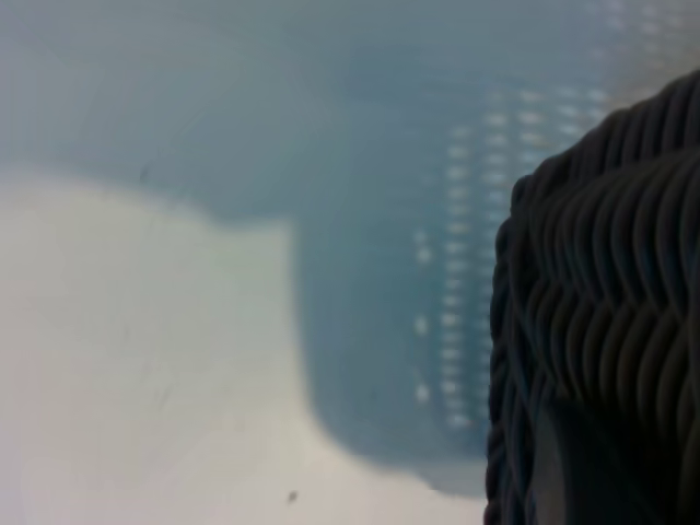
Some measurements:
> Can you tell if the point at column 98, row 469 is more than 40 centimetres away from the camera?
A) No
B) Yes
A
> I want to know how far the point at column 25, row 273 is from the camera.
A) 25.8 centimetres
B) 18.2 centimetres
B
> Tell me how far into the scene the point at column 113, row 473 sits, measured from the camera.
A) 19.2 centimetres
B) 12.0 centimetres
A
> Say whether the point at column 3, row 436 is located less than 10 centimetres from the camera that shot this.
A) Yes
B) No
B
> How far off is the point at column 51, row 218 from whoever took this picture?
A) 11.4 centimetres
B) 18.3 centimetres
B
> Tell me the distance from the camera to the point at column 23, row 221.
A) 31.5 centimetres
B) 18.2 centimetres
B
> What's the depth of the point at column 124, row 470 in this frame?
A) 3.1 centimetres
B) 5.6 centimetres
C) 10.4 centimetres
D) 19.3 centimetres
D
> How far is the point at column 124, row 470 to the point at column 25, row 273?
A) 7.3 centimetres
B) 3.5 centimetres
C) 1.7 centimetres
A
